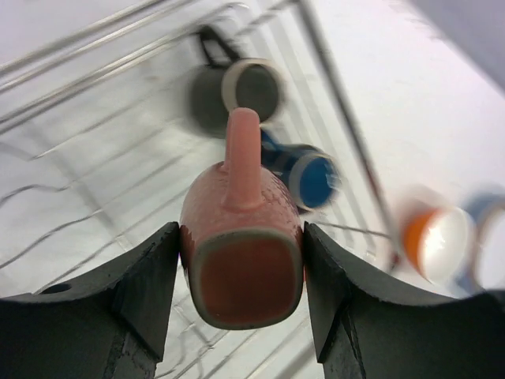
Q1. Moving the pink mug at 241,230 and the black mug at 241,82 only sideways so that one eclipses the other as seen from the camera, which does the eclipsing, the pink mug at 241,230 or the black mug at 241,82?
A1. The pink mug

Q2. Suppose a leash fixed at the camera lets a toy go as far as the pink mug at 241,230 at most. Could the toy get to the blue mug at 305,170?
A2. No

